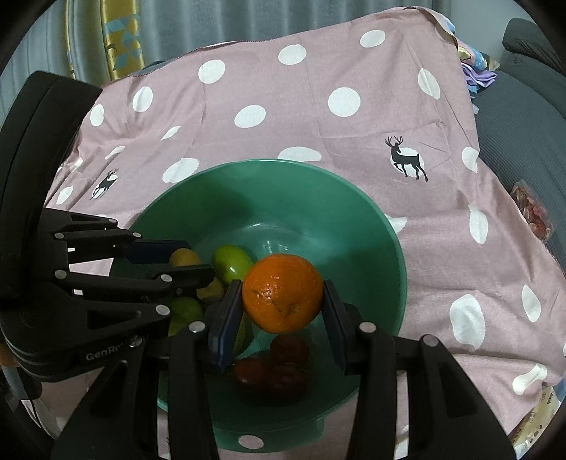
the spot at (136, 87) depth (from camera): 0.380 m
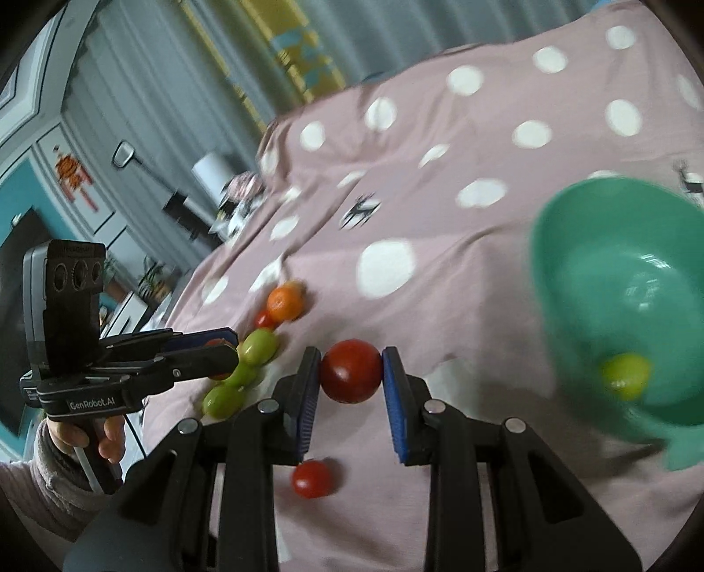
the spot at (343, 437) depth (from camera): 0.192 m
